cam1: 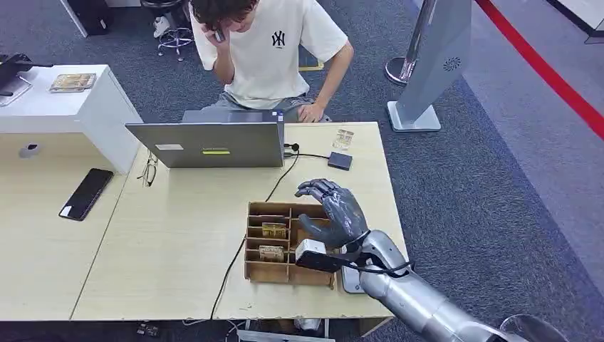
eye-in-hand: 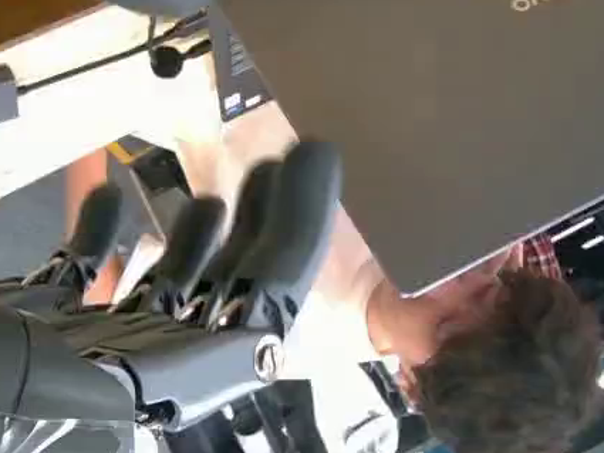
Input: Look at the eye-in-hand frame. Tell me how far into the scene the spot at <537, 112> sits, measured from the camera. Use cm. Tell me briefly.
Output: 35.3 cm, roughly.
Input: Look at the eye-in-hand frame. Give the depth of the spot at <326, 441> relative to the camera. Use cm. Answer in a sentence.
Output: It's roughly 179.9 cm from the lens.
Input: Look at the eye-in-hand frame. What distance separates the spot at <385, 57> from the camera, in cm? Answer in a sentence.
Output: Its depth is about 37.1 cm.
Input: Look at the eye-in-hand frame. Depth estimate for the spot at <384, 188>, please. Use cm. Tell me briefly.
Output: Roughly 33.7 cm from the viewpoint.
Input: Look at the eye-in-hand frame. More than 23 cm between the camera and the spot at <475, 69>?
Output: Yes
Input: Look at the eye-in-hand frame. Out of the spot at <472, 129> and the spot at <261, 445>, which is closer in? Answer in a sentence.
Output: The nearer one is the spot at <472, 129>.
